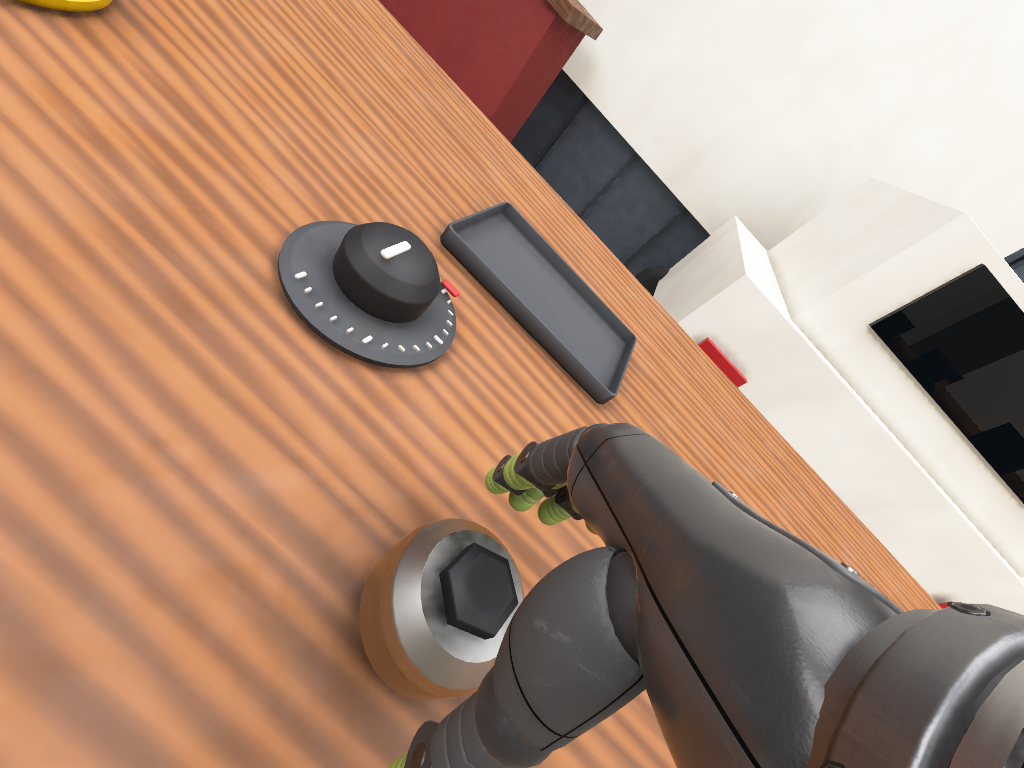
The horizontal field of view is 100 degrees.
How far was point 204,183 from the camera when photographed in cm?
26.3

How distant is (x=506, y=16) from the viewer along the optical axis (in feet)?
6.361

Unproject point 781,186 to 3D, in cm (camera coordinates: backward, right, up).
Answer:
(-246.3, 155.6, 114.0)

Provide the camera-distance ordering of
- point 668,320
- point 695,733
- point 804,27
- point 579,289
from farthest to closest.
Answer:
point 804,27 → point 668,320 → point 579,289 → point 695,733

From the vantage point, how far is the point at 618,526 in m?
0.099

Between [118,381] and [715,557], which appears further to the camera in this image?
[118,381]

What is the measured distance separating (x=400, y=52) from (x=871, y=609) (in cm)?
73.1

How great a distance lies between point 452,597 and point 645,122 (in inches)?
119.04

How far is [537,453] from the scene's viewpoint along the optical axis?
0.170 meters

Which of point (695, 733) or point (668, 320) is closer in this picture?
point (695, 733)

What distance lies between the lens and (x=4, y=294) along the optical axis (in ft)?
0.569

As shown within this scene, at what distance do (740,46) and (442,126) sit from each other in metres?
2.585

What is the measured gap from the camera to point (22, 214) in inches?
7.59

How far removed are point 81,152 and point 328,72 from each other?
282 mm

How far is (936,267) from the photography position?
4.259ft

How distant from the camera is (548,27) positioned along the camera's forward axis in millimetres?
1900

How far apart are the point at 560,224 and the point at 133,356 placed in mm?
523

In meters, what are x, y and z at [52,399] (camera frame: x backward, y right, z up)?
(-0.165, -0.178, -0.006)

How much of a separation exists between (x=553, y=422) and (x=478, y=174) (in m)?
0.343

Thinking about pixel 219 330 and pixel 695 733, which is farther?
pixel 219 330

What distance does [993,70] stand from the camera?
1.960m

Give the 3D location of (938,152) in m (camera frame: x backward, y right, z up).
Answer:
(-2.156, 2.155, 1.170)

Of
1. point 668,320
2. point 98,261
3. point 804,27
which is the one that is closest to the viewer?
point 98,261
